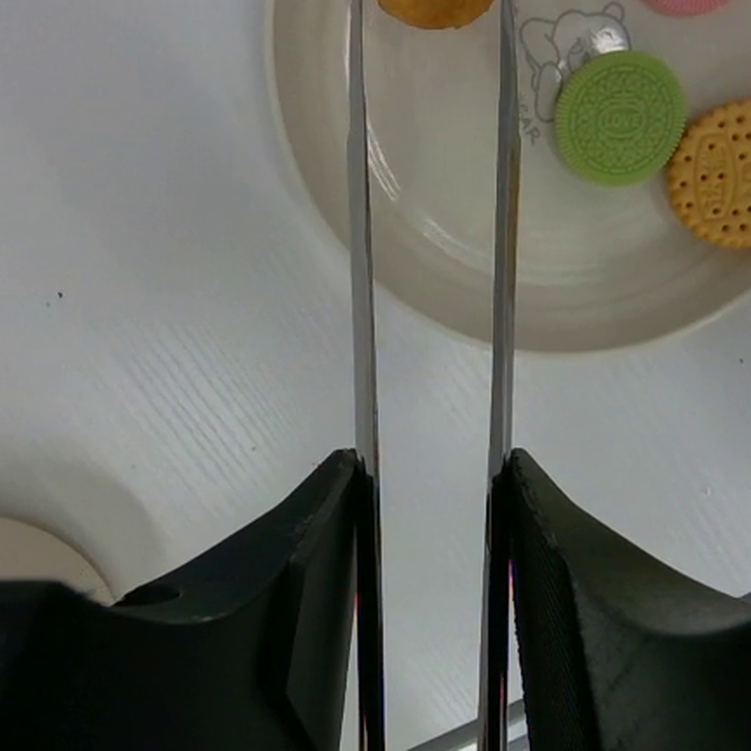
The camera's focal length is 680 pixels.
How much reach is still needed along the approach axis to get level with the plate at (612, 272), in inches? About 4.4 inches
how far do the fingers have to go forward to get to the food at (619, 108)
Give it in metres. About 0.134 metres
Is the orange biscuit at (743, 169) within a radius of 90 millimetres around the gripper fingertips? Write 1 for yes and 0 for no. 0
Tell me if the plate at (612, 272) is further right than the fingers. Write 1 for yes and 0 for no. 1
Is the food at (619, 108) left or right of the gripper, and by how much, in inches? 2.5 inches right
